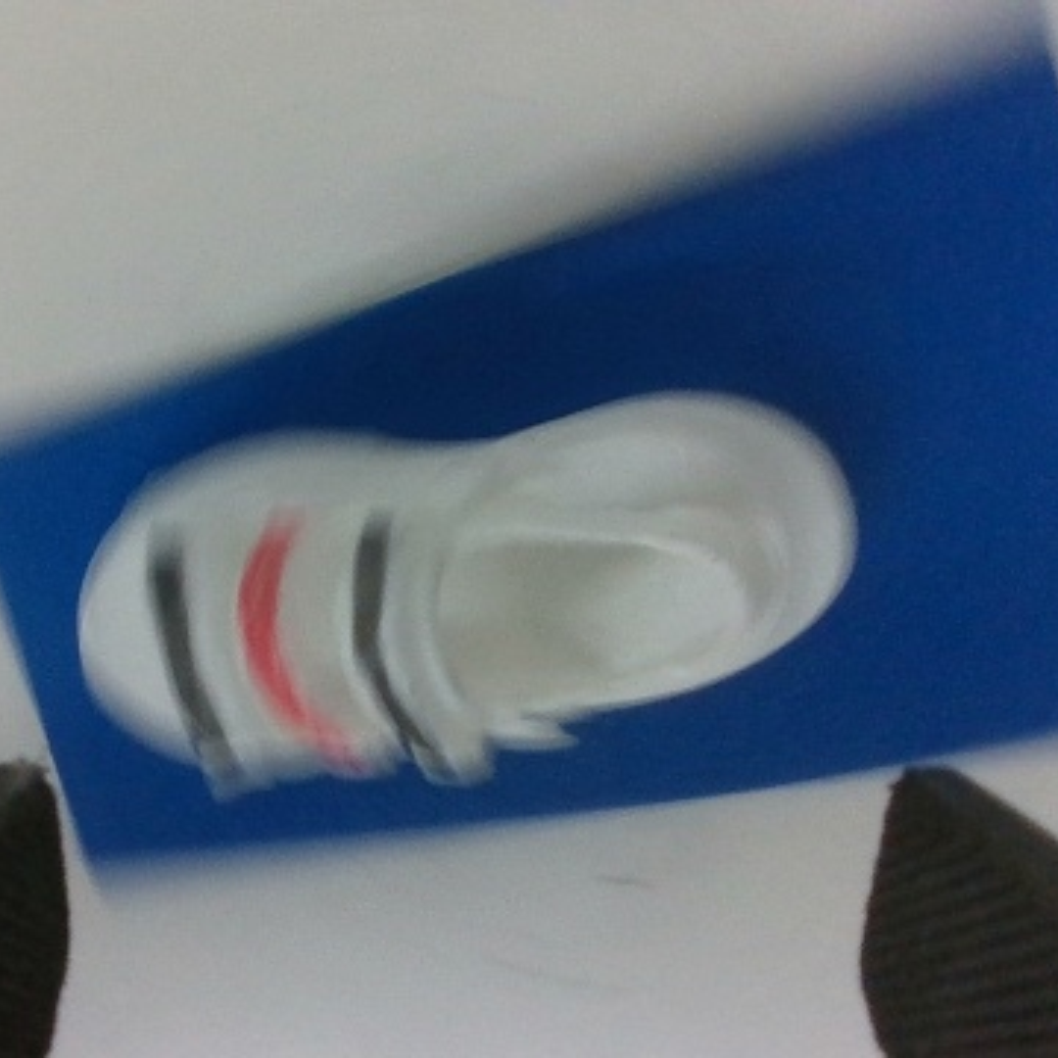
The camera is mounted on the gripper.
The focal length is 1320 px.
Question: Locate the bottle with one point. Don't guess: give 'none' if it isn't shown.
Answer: none

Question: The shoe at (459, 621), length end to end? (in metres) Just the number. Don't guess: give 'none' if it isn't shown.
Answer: 0.135

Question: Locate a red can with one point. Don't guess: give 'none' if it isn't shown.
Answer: none

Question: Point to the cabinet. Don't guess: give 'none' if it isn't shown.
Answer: none

